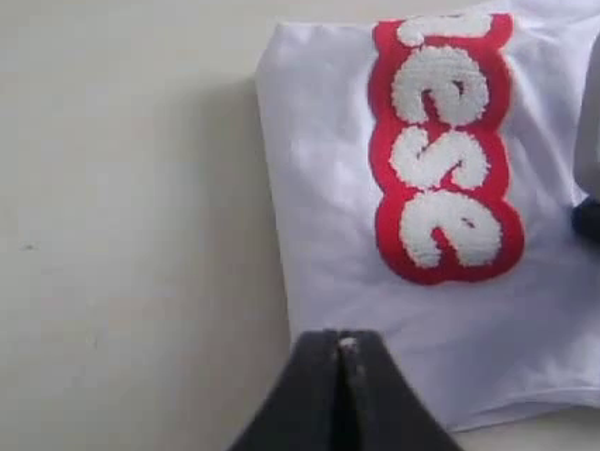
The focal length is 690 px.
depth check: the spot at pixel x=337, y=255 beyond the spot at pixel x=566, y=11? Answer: no
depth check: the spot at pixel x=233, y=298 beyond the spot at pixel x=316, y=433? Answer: yes
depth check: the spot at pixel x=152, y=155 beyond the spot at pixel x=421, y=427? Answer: yes
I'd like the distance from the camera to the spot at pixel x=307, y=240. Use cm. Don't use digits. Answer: thirty-three centimetres
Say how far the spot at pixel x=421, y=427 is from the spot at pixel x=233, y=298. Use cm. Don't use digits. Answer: twenty-seven centimetres
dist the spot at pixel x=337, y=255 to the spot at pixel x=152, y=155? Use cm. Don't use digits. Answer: twelve centimetres
